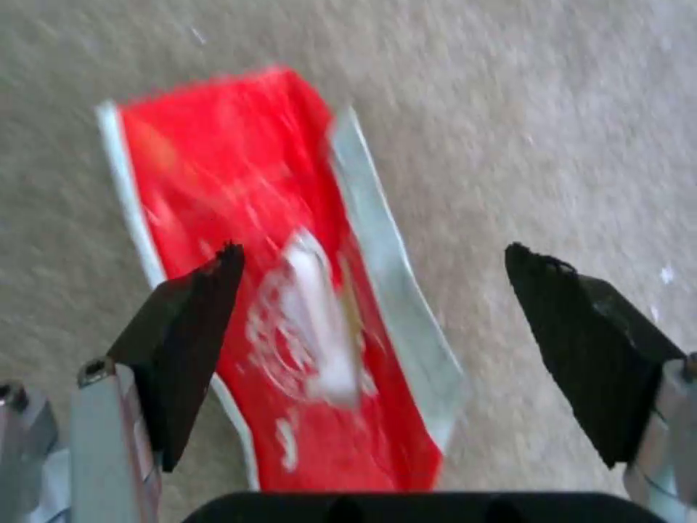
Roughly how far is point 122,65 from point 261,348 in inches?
3.93

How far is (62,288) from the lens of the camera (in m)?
0.129

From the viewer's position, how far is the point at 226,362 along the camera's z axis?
14.4cm

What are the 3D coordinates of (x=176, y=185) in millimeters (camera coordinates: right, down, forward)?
(-66, -21, 136)

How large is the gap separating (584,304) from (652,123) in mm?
299

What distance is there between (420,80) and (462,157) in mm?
42

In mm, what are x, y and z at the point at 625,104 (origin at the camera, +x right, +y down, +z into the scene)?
(220, -93, 283)

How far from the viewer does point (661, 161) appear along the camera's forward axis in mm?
304

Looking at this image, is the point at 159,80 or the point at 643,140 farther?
the point at 643,140

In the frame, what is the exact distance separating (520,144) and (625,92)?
0.422 ft

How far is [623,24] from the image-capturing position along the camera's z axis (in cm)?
28.4

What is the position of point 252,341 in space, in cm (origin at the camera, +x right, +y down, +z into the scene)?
(-4.0, 2.5, 14.5)

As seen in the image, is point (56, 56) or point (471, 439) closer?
point (56, 56)

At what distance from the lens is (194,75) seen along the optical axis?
5.88 inches

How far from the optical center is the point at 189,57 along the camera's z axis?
149 mm

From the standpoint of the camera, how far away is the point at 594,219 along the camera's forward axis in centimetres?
26.2

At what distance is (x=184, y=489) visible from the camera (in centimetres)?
14.5

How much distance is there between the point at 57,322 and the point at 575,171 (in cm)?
30.4

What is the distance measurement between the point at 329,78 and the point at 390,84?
35mm

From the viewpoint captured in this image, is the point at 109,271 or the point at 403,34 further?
the point at 403,34

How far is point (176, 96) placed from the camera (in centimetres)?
13.7

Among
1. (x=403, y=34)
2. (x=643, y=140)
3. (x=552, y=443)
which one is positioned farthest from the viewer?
(x=643, y=140)

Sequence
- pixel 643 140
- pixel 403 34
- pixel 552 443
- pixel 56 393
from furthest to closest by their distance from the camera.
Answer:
pixel 643 140 > pixel 552 443 > pixel 403 34 > pixel 56 393
